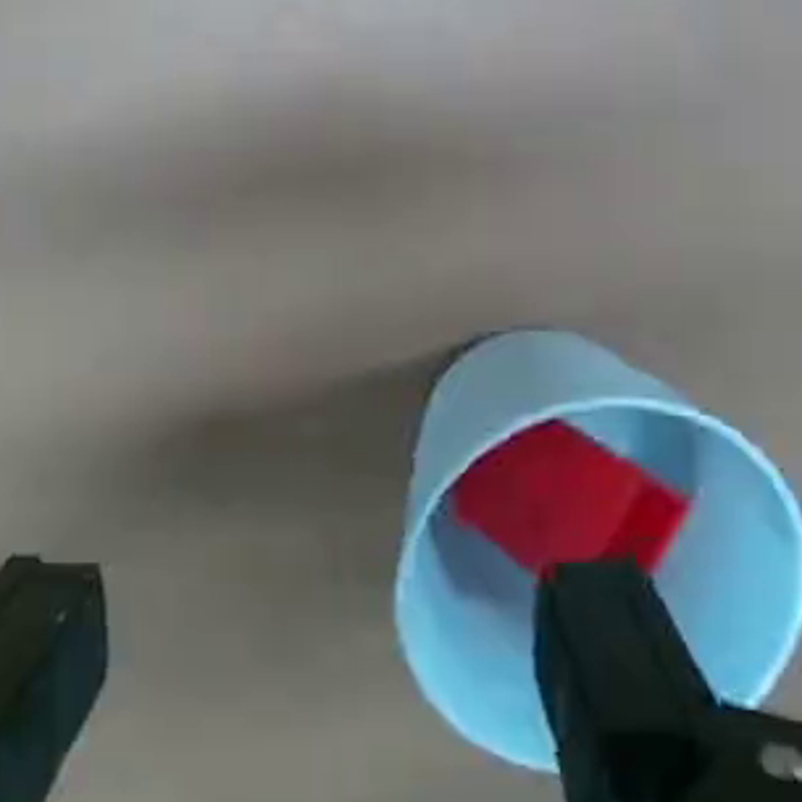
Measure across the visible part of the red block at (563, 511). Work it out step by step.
Actual span ≈ 3.0 cm
Opposite edges: (527, 570), (604, 447)
Span in the image = √((604 − 527)² + (570 − 447)²) = 145 px
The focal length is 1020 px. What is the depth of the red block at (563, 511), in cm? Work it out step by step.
Distance = focal length × actual span / span in the image = 1020 × 3.0 / 145 = 21.1 cm
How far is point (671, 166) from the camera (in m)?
0.254
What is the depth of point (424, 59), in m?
0.246
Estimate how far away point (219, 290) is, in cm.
25.4
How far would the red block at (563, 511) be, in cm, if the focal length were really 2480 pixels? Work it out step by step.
Distance = focal length × actual span / span in the image = 2480 × 3.0 / 145 = 51.3 cm
